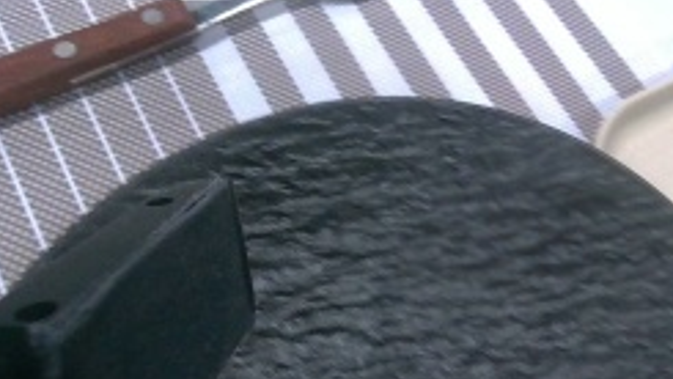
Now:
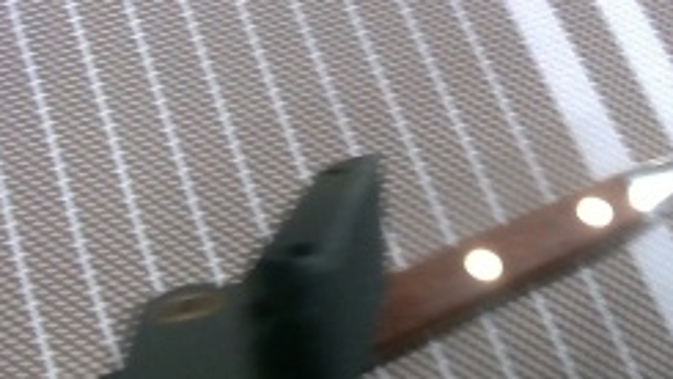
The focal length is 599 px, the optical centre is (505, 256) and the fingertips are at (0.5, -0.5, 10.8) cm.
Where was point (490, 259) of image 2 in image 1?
[69, 45]
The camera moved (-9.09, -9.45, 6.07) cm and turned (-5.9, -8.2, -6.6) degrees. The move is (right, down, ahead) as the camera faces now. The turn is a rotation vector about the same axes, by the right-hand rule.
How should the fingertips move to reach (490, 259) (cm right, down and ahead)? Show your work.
Same point in image 1: (69, 45)
Lens distortion: small
Corrected for the turn = (69, 45) rotated by (5.9, 8.2, 6.6) degrees = (201, -48)
Parallax in y = -48 - 259 = -307 px
Pixels from centre = -48 - 256 = -304 px
Depth = (focal length × move down - pixels from centre × move ahead) / parallax = (599 × (-9.45) - (-304) × 6.07) / (-307) = (-5660.55 - (-1845.28)) / (-307) = -3815.27 / (-307) = 12.4 cm
Right of the camera = (x - centre x) × depth / focal length = (490 - 505) × 12.4 / 599 = -0.3 cm
Down from the camera = (y - centre y) × depth / focal length = (259 - 256) × 12.4 / 599 = 0.1 cm
Offset = (right, down, depth) - fingertips = (-0.3, 0.1, 12.4) - (0.5, -0.5, 10.8) = (-0.8, 0.6, 1.6) cm
Would the fingertips close on that exact spot? maybe
